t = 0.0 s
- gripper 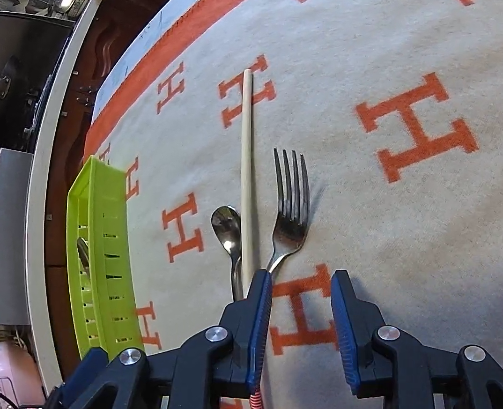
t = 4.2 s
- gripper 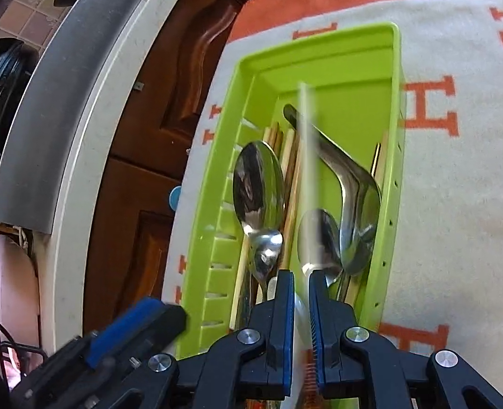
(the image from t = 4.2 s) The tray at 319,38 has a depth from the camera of 6 inches.
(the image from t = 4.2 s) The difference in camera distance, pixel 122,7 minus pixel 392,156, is 8 inches.
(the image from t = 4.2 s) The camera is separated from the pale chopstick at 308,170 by 7 inches.
